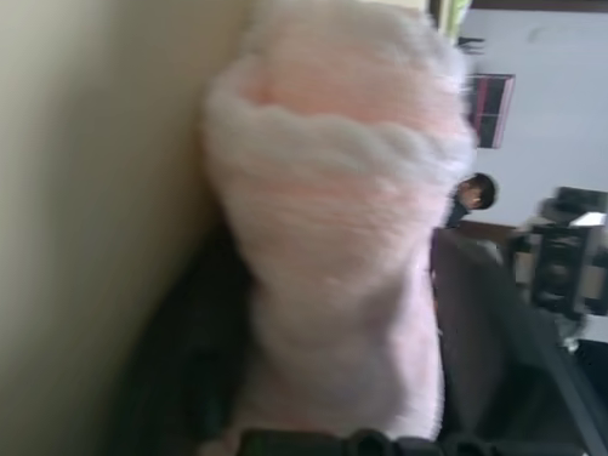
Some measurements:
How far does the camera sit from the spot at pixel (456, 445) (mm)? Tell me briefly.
Depth: 63mm.
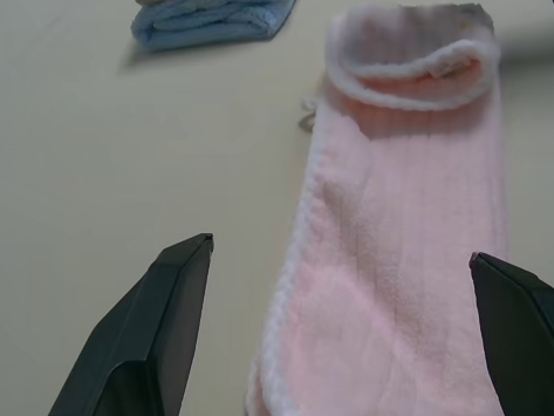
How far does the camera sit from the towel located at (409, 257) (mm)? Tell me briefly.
Depth: 226mm.
